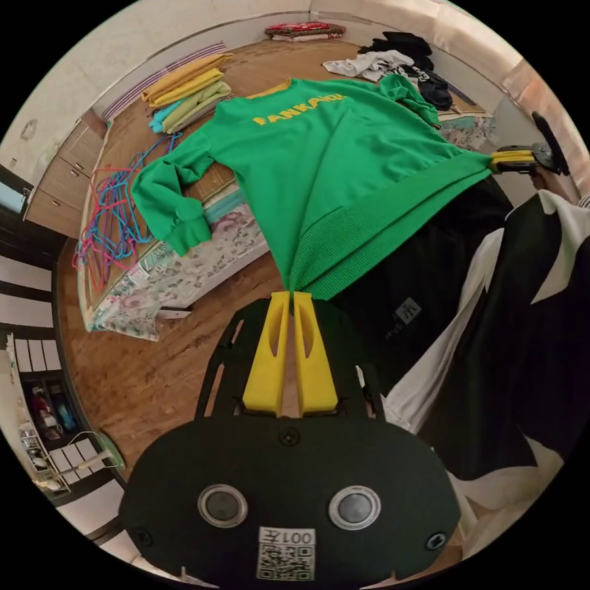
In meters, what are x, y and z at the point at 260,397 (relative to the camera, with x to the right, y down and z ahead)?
(-0.013, 0.039, 0.063)

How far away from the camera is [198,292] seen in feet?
2.06

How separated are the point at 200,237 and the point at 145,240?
0.416 ft

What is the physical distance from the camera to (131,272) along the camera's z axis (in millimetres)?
345

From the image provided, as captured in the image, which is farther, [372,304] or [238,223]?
[238,223]

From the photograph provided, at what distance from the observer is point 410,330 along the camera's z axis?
176 millimetres

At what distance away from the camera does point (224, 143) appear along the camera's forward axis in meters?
0.32

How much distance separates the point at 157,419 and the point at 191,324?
81.0cm

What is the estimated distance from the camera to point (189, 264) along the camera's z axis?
45.3cm

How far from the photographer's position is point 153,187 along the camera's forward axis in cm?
27.5

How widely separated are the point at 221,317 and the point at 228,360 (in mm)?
886

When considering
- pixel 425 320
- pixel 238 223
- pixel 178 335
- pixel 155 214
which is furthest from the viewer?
pixel 178 335

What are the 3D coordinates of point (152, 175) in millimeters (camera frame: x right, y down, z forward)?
(-292, -244, 261)

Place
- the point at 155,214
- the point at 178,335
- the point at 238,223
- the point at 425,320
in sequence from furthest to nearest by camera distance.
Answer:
the point at 178,335
the point at 238,223
the point at 155,214
the point at 425,320

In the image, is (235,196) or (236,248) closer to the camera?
(235,196)

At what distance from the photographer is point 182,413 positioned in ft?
2.86

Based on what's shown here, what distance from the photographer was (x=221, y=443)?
0.141 feet

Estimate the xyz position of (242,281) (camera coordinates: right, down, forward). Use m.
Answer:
(-0.262, -0.067, 0.894)

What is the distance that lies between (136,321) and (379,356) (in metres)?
0.77

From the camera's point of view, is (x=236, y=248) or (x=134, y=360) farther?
(x=134, y=360)

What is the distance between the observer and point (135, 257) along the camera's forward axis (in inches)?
13.31

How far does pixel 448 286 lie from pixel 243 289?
33.19 inches

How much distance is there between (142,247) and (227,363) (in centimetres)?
45.1
